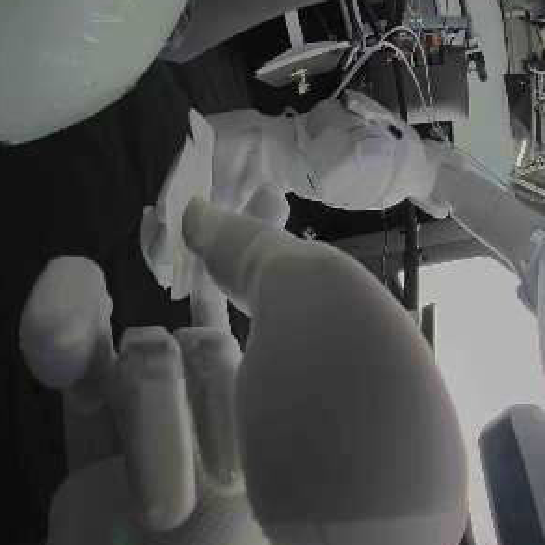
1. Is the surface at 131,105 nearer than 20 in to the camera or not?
no
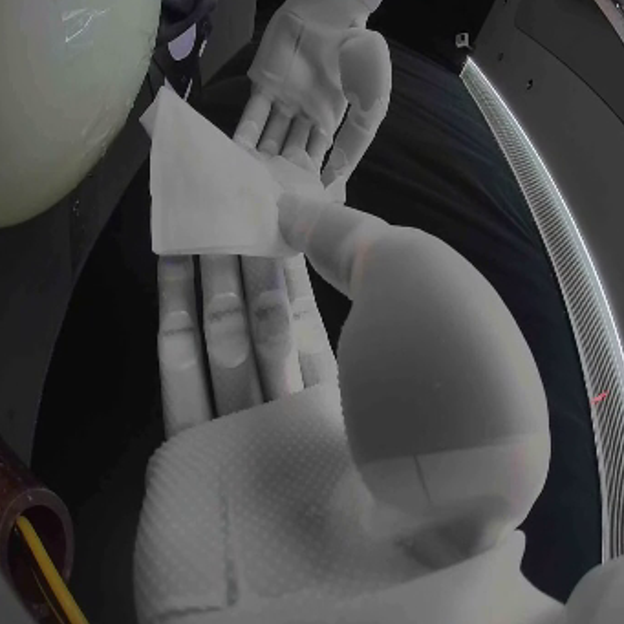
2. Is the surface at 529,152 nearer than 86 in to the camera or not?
yes
